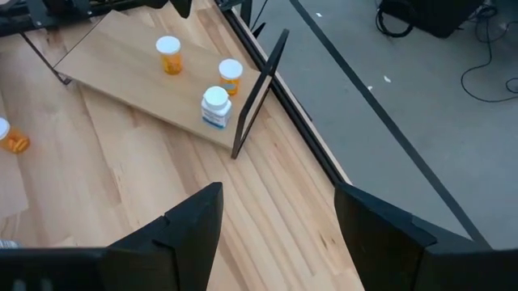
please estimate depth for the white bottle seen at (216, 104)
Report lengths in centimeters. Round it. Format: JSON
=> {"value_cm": 45}
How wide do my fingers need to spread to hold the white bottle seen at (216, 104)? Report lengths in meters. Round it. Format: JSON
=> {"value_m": 0.05}
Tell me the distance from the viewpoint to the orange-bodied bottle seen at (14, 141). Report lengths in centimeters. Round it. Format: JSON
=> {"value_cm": 47}
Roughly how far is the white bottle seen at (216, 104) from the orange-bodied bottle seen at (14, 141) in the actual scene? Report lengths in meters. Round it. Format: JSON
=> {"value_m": 0.38}
